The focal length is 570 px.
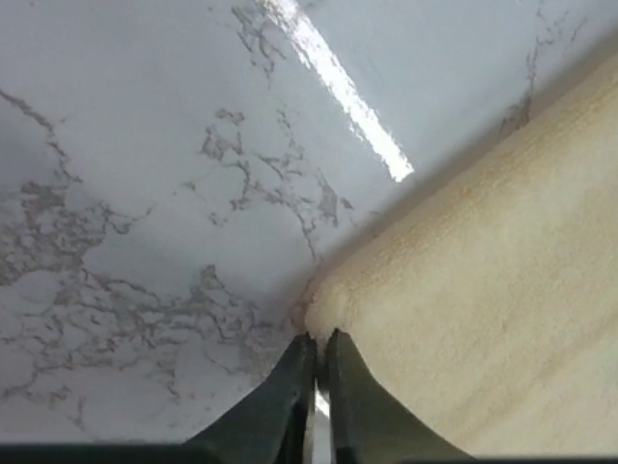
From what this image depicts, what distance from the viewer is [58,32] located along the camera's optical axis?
11.1cm

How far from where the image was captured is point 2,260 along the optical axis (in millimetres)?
121

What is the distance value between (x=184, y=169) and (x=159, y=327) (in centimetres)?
4.0

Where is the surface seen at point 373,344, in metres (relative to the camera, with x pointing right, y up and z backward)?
(0.018, -0.032, -0.158)

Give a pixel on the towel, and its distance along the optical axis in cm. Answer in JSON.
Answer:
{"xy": [607, 242], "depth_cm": 17.8}

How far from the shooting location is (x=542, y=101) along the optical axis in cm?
15.8

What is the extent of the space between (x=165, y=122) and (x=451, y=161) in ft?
0.248

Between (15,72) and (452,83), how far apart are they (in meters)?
0.099

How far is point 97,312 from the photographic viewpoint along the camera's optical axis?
133mm

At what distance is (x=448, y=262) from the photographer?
0.157 metres

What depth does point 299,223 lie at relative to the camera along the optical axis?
14.4 centimetres

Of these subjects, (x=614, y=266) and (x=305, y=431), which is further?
(x=614, y=266)

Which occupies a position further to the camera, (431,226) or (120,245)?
(431,226)

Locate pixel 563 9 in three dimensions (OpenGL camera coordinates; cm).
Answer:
(6.7, 5.8, -15.0)

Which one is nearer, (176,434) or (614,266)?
(176,434)

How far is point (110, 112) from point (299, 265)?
5.9 centimetres

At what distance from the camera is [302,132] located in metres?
0.136

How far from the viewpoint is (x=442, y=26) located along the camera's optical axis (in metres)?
0.139
